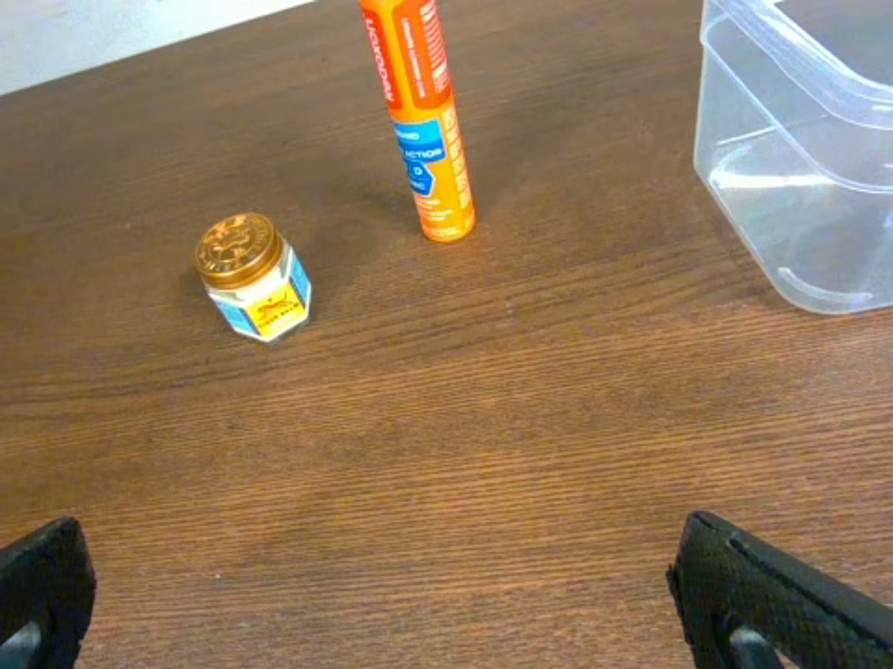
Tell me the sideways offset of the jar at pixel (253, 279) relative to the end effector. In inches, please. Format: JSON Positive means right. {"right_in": -2.3}
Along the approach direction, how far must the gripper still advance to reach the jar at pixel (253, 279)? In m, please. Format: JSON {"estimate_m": 0.176}
